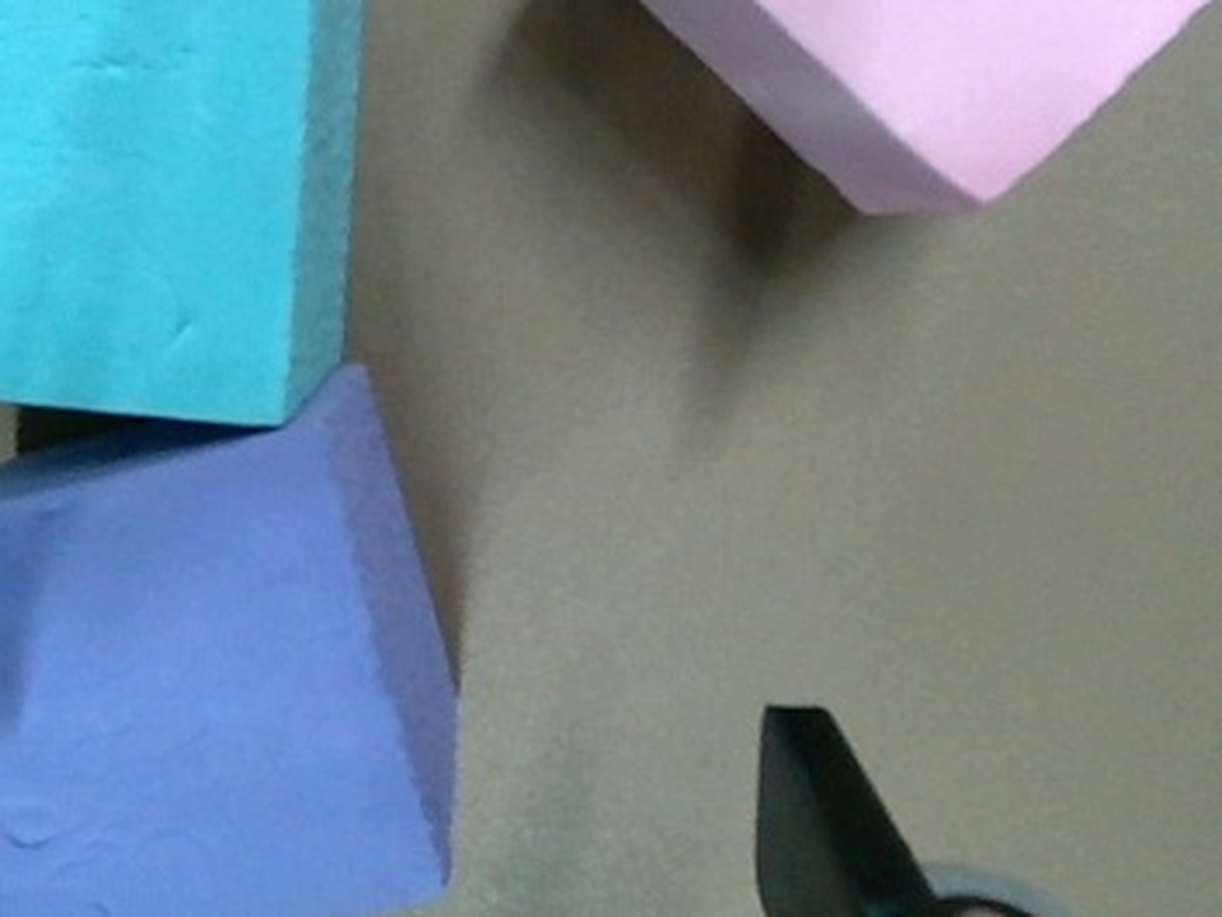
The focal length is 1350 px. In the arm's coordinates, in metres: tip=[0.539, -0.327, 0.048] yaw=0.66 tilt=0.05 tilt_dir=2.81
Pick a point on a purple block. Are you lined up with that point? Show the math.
Purple block: at (185, 686)
Spot straight below the gripper: (367, 774)
Gap right in the image ≈ -0.021 m
Gap up in the image ≈ 0.012 m
Image right, in the arm's axes = (cos(yaw), sin(yaw)) = (cos(0.66), sin(0.66)) = (0.790, 0.613)
Image up, in the arm's axes = (-sin(yaw), cos(yaw)) = (-0.613, 0.790)
Move = gap right * image right + gap up * image up = -0.021 * (0.790, 0.613) + 0.012 * (-0.613, 0.790) = (-0.024, -0.003) m
New position = tip + move = (0.539, -0.327) + (-0.024, -0.003) = (0.515, -0.330) m
Length of the move = sqrt((-0.024)^2 + (-0.003)^2) = 0.024 m
Lined up (within 0.02 m)? 0.024 >= 0.02, so no
